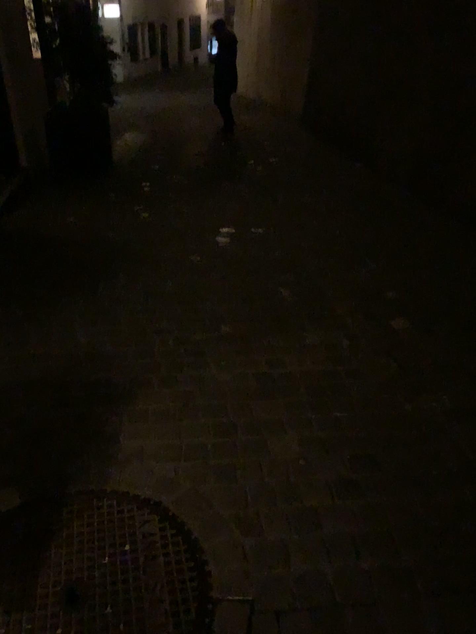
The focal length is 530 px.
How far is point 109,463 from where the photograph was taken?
1806mm

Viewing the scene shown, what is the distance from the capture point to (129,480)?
5.71 ft

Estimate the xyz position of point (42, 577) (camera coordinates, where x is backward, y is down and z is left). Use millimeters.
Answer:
(-1424, 722, 527)

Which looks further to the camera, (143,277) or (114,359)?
(143,277)

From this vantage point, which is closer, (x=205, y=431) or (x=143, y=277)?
(x=205, y=431)

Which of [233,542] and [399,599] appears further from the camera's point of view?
[233,542]

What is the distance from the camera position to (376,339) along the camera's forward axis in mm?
2617

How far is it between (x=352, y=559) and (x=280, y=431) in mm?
570

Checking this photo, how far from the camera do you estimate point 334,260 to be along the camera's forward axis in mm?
3570

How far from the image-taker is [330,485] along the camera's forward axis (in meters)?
1.75

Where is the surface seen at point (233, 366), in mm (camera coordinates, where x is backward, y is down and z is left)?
(-2357, 253, 18)

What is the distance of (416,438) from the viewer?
6.47 feet

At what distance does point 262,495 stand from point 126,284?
1740 mm

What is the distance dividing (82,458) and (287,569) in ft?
2.60

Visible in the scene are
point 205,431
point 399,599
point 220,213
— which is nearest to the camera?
point 399,599

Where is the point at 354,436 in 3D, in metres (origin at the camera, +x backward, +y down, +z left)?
(-1.97, 0.47, -0.44)

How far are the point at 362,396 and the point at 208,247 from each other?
1869 mm

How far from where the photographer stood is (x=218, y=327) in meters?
2.68

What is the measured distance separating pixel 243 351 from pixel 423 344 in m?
0.89

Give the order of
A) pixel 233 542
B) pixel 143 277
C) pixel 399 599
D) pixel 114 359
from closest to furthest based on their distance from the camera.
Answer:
pixel 399 599 → pixel 233 542 → pixel 114 359 → pixel 143 277

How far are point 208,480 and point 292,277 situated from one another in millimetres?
1776

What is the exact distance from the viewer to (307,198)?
187 inches

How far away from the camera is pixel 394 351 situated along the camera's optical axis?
2512mm
